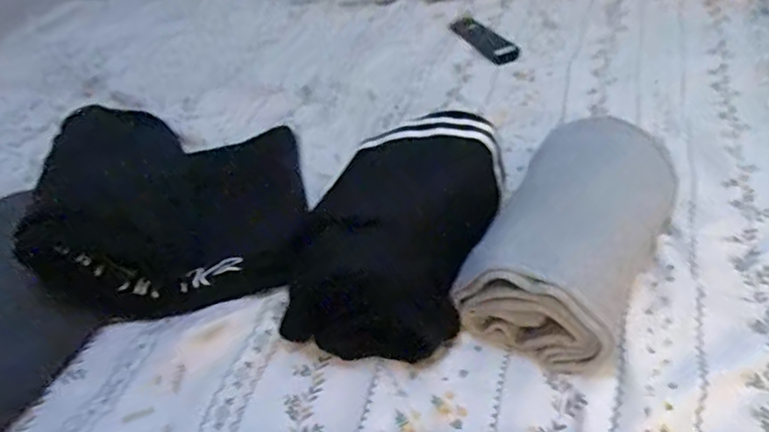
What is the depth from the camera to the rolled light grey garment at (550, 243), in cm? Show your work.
Edge pixels: (622, 119), (518, 351)
Actual span parallel to the image plane ~ 22.1 cm
Span in the image = sqrt((622 - 518)**2 + (351 - 119)**2) = 254 px
Focal length ~ 570 px
Distance from the camera = focal length * actual span / span in the image = 570 * 22.1 / 254 = 49.6 cm
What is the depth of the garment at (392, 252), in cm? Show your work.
Edge pixels: (435, 112), (356, 360)
Actual span parallel to the image plane ~ 23.3 cm
Span in the image = sqrt((435 - 356)**2 + (360 - 112)**2) = 260 px
Distance from the camera = focal length * actual span / span in the image = 570 * 23.3 / 260 = 51.1 cm
